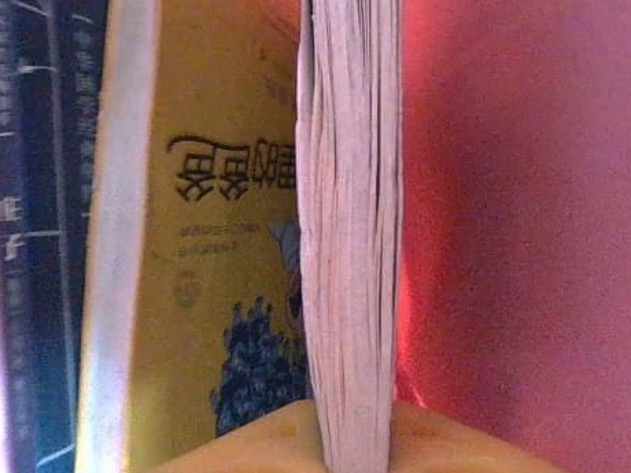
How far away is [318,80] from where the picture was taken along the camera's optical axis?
7.2 cm

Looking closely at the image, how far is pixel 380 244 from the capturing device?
74mm

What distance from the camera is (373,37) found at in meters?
0.070

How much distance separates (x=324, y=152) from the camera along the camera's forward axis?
7.3 cm

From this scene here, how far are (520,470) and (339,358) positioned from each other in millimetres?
27

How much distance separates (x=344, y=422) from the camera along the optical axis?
0.073 meters

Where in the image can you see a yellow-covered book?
(214, 217)

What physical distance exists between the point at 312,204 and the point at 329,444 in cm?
3.2

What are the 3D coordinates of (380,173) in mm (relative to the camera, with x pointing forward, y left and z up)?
(73, -9, 8)

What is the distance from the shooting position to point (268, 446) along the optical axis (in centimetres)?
7.5

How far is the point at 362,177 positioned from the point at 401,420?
0.124ft

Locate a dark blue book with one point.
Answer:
(36, 246)

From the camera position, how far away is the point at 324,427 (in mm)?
74

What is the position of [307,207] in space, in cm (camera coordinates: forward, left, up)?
(7.6, 0.1, 0.4)

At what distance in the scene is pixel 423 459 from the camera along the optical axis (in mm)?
70

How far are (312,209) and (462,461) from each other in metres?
0.039
